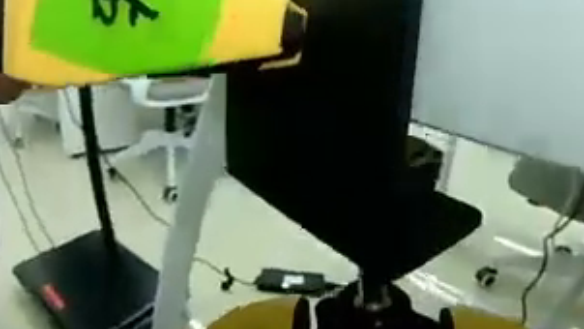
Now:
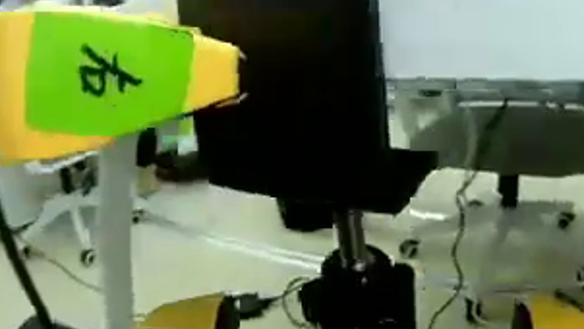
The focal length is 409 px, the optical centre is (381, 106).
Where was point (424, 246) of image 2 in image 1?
[501, 279]
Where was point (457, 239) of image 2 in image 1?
[533, 281]
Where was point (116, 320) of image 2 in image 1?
[175, 258]
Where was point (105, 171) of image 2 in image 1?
[205, 120]
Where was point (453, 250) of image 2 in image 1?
[525, 292]
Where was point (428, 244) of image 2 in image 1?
[506, 278]
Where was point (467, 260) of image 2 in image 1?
[536, 305]
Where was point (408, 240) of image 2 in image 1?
[488, 268]
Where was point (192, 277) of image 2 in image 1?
[259, 245]
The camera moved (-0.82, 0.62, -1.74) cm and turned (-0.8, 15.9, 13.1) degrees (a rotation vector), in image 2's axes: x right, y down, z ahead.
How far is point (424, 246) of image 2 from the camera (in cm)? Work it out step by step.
Same point in image 1: (501, 279)
Lens distortion: too large to triangulate
Depth by eye ≈ 123.9 cm
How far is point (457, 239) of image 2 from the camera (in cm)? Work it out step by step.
Same point in image 1: (533, 281)
Lens distortion: too large to triangulate
Depth by eye ≈ 125.6 cm
